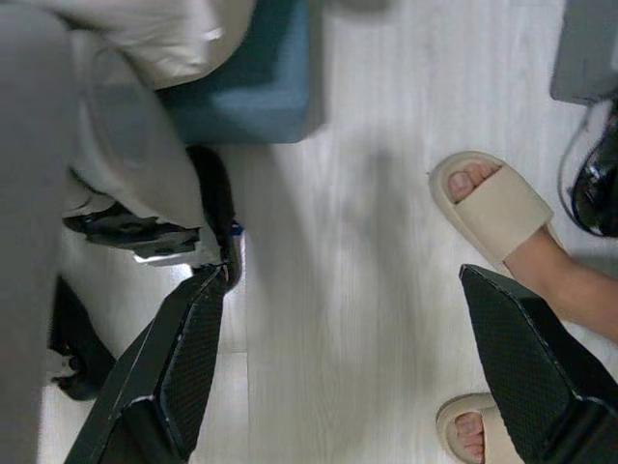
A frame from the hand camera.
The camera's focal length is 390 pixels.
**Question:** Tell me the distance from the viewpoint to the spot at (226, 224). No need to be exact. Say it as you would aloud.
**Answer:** Five hundred sixteen millimetres.

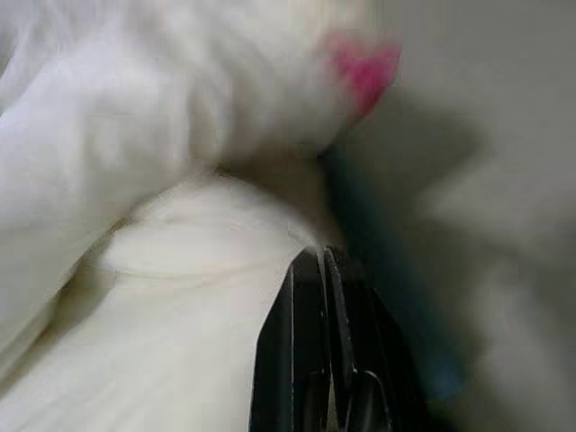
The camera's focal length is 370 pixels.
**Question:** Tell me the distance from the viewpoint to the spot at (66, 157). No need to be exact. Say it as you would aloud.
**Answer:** One hundred fifty-two millimetres.

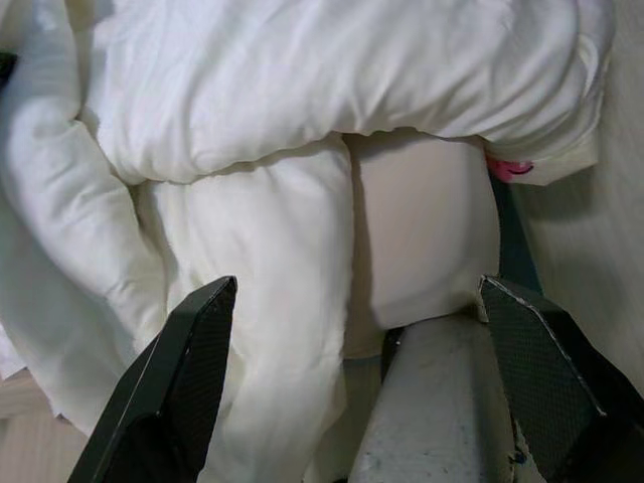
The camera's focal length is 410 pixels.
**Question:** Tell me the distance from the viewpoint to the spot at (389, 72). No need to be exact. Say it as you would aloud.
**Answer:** Two hundred sixty-five millimetres.

